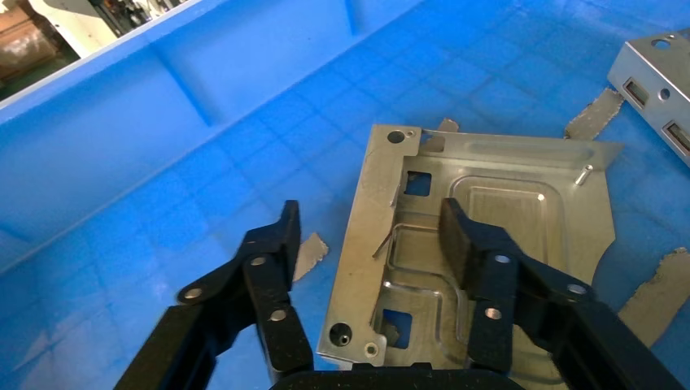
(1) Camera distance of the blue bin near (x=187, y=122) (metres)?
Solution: About 0.212 metres from the camera.
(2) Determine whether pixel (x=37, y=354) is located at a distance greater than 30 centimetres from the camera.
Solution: no
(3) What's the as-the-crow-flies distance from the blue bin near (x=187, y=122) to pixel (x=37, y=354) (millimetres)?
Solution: Straight line: 140 millimetres.
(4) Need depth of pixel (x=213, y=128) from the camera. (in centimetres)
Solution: 22.5 centimetres.
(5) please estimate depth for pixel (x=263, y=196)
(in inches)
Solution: Close to 7.8 inches.
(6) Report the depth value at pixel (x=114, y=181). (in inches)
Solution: I'd say 8.1 inches.
